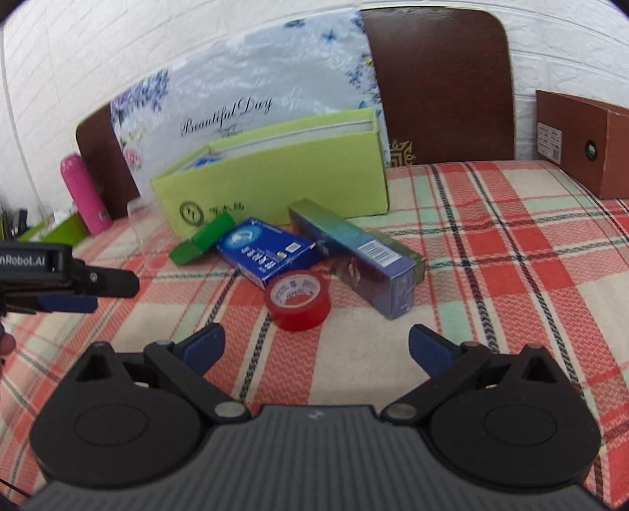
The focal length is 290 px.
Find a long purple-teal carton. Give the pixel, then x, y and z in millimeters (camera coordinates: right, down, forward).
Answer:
[355,256], at (28, 1, 196)

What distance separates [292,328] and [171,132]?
1.391 ft

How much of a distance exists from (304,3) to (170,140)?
31.9 cm

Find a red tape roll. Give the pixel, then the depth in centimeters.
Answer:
(298, 298), 20.4 centimeters

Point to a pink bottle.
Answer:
(82, 194)

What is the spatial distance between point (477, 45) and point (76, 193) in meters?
0.78

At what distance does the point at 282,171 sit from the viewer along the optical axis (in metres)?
0.28

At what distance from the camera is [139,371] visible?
0.07m

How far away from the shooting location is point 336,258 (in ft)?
0.73

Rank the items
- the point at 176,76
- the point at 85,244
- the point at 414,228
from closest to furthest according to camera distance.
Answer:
the point at 414,228 → the point at 176,76 → the point at 85,244

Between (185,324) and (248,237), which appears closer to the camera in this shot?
(185,324)

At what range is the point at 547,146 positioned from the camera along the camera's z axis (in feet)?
1.03

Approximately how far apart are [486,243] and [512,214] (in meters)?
0.06

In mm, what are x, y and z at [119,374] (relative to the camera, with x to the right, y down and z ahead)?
(-53, 32, 61)

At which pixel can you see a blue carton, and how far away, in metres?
(269, 249), 0.253 metres

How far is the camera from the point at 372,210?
29.3 cm

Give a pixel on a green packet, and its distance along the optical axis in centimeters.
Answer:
(202, 238), 27.7 centimeters

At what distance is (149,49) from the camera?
36.5 centimetres

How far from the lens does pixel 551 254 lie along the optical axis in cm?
19.1

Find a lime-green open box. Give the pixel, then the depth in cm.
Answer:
[274,177], 28.7 cm

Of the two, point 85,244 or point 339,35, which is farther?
point 85,244

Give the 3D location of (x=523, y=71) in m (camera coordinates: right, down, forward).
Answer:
(0.323, -0.284, 0.297)

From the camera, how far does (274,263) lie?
0.769ft
